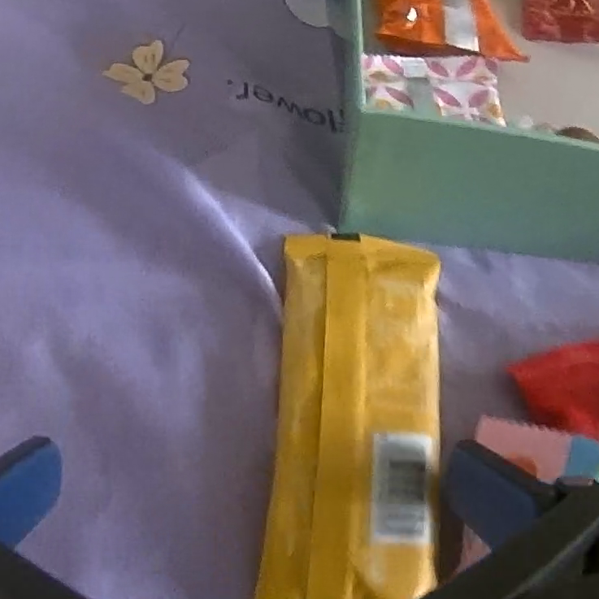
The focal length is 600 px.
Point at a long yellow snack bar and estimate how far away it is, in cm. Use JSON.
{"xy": [354, 492], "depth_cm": 15.0}
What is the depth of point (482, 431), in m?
0.164
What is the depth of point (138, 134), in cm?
22.9
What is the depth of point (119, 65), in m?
0.254
